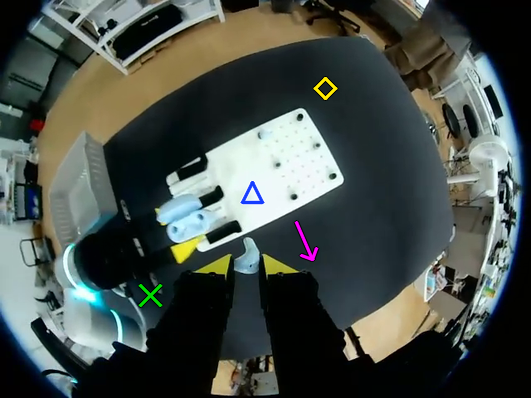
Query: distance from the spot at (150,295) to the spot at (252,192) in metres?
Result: 0.349m
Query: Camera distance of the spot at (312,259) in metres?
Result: 0.297m
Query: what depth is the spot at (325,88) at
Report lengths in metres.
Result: 0.301m
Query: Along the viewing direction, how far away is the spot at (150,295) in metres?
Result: 0.316m
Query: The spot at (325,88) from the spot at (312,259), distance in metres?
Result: 0.346m
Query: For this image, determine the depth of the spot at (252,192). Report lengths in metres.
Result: 0.300m
